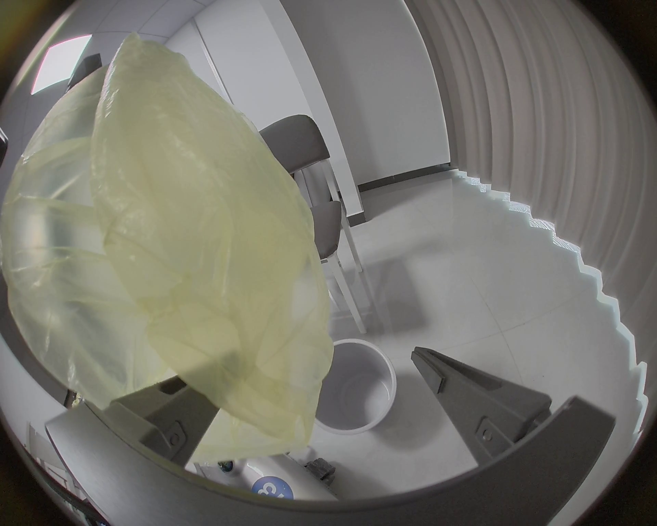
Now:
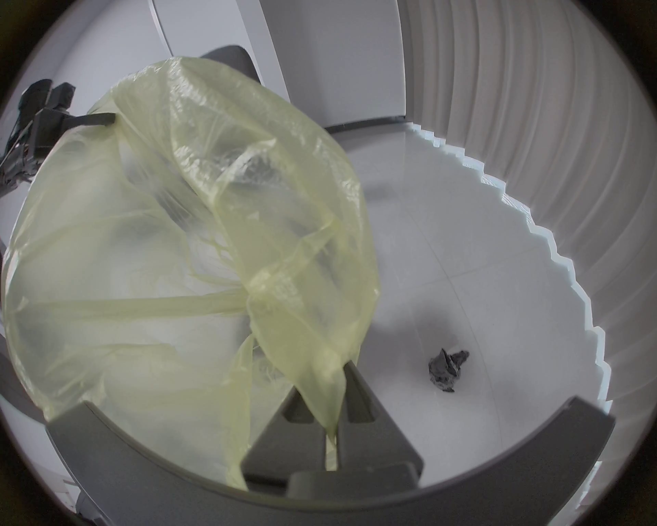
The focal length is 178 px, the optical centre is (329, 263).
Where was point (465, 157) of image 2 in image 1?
[511, 201]
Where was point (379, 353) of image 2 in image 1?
[432, 405]
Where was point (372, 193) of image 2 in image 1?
[426, 247]
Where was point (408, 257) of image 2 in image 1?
[462, 311]
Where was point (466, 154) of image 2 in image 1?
[512, 198]
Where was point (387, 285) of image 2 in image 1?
[443, 339]
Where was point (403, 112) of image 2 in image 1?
[448, 159]
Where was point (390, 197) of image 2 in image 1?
[444, 250]
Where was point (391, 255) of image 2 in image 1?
[446, 310]
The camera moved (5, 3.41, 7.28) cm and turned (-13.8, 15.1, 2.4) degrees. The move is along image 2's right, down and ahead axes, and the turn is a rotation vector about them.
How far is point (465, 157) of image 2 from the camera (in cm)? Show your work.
In image 1: (511, 201)
Lens distortion: too large to triangulate
Depth by eye ≈ 95.1 cm
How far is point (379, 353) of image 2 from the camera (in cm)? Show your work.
In image 1: (432, 405)
Lens distortion: too large to triangulate
Depth by eye ≈ 48.5 cm
